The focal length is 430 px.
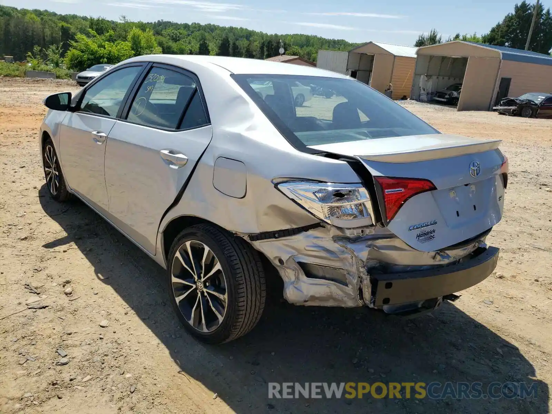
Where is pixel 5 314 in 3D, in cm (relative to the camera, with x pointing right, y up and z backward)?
(-186, -74, -295)

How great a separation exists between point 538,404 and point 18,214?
4.94 meters

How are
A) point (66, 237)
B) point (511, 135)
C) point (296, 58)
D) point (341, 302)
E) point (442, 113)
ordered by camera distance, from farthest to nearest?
point (296, 58), point (442, 113), point (511, 135), point (66, 237), point (341, 302)

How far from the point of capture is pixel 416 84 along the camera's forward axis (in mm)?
32031

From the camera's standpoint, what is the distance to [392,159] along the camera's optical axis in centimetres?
204

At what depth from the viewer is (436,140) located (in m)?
2.54

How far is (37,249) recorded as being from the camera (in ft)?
12.8

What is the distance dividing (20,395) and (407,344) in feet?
7.70

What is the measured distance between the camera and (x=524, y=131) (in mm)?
15891

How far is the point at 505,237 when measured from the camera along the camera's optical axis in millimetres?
4762

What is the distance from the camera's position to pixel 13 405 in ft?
7.29

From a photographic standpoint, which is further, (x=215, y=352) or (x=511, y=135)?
(x=511, y=135)

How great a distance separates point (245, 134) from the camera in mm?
2381

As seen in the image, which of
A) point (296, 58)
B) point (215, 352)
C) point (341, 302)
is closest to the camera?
point (341, 302)

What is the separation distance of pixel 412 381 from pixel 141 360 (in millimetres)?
1641

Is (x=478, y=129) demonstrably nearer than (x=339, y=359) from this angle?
No

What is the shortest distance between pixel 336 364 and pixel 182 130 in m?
1.79

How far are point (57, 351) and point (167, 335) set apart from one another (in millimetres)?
660

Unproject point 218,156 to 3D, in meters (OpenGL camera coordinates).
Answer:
(-0.33, 0.29, -2.43)

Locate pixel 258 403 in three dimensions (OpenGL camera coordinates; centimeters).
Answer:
(-9, -108, -234)

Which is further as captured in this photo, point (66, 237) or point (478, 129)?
point (478, 129)

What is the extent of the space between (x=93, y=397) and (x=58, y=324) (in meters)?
0.79

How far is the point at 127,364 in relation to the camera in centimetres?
257
